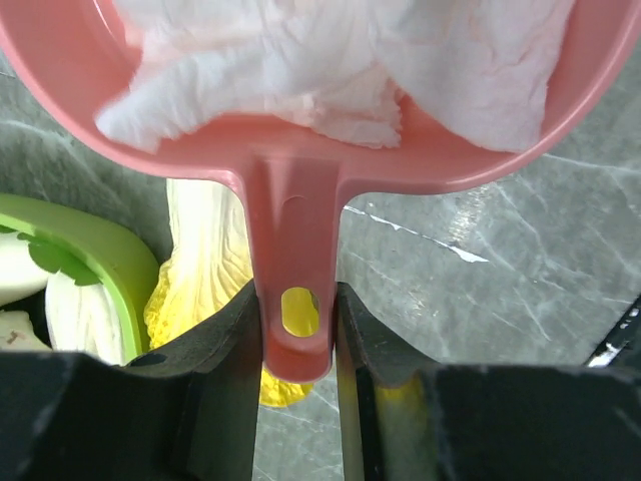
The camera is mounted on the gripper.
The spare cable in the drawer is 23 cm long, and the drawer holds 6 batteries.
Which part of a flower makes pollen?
The anther
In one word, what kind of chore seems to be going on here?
Cleaning
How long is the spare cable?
23 cm
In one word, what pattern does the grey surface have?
Marbled
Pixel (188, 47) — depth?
103mm.
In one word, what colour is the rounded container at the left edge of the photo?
Green
